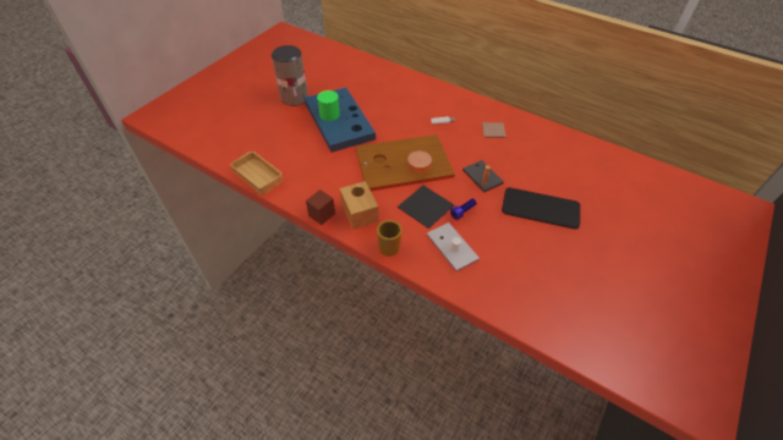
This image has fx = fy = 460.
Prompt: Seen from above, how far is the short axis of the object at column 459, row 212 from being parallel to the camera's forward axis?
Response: ~39°

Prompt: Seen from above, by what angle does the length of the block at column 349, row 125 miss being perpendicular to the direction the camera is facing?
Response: ~66°

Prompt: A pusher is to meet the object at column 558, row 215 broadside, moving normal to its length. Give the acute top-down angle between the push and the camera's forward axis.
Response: ~16°

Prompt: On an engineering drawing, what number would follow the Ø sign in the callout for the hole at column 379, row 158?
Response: ~2.8 cm

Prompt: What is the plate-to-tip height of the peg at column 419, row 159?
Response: ~1.7 cm

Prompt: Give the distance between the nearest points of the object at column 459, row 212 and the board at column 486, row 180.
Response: ~4.1 cm

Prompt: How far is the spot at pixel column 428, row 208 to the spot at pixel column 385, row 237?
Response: ~14.4 cm

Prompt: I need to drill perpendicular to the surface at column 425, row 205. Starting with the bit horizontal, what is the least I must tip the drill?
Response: ~90°

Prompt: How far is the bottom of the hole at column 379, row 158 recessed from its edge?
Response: ~0.7 cm

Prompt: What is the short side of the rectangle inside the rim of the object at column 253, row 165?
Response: ~5.3 cm

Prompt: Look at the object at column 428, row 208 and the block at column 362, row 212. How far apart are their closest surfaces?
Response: ~4.6 cm

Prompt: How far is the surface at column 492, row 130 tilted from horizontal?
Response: ~1°

